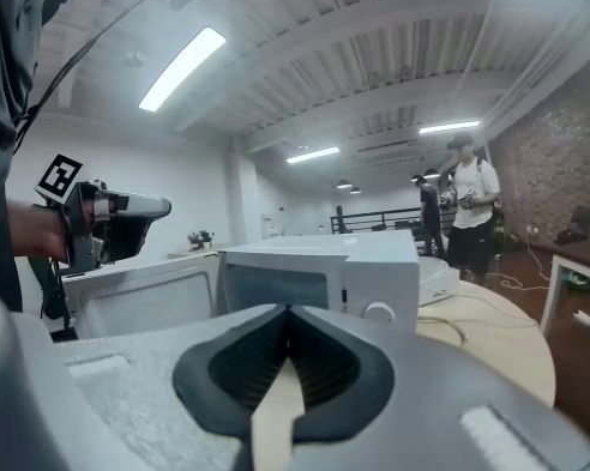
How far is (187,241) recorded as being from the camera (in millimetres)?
2718

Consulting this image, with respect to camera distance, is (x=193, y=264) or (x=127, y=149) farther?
(x=127, y=149)

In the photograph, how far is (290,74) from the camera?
185.8cm

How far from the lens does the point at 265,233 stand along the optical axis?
418.6 centimetres

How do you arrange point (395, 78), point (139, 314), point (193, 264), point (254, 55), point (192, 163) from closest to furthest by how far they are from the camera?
point (139, 314)
point (193, 264)
point (254, 55)
point (395, 78)
point (192, 163)

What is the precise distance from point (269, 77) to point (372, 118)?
2.340 metres

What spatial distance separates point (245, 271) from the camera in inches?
18.07

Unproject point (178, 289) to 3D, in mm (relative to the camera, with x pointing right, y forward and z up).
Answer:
(-256, 355, -124)

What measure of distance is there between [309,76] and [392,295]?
2.774 metres

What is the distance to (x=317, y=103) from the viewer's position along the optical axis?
2587mm

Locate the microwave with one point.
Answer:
[319, 271]

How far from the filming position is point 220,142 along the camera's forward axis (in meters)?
3.193

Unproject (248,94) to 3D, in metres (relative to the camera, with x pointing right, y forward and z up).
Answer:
(-0.664, 2.141, 2.046)

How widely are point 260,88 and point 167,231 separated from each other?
8.308ft

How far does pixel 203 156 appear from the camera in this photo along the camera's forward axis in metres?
2.926

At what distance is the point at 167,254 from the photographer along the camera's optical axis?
2.405m

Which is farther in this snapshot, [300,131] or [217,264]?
[300,131]

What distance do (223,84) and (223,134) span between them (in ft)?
5.533
